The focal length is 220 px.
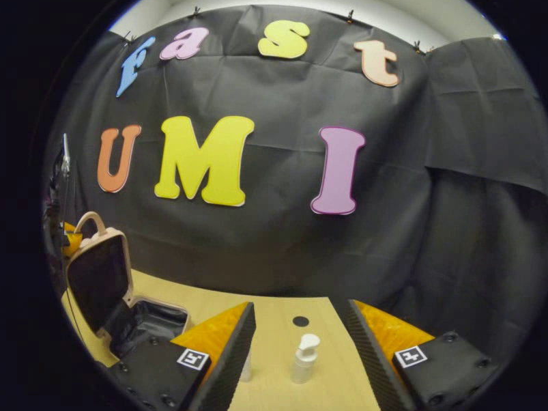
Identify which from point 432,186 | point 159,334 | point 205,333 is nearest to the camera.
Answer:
point 205,333

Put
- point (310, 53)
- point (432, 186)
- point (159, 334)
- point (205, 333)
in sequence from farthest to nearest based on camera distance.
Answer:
point (432, 186)
point (310, 53)
point (159, 334)
point (205, 333)

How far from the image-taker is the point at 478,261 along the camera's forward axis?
0.478 metres

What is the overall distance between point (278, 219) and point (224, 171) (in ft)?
0.789

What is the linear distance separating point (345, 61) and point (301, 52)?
0.174m

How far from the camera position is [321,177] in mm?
654

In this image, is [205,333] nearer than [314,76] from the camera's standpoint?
Yes

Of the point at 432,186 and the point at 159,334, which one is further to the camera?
the point at 432,186

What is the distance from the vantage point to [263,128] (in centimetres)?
64.9

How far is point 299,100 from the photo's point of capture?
645 millimetres

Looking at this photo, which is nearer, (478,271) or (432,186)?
(478,271)

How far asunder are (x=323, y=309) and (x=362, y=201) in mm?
463

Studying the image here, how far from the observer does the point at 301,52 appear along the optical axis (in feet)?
2.010

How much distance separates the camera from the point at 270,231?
68.1 centimetres

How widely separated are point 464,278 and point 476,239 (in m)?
0.180

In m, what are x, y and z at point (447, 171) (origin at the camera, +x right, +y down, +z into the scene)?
(0.698, -0.167, 0.655)

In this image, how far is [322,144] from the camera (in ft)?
2.115

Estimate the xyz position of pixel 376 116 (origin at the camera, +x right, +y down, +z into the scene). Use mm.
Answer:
(352, -364, 639)

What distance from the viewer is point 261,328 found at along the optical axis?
0.557m

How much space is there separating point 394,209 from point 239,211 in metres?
0.572

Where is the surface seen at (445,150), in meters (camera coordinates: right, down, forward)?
(0.663, -0.254, 0.616)

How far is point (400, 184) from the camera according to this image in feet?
2.327

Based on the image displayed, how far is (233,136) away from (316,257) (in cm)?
53.8
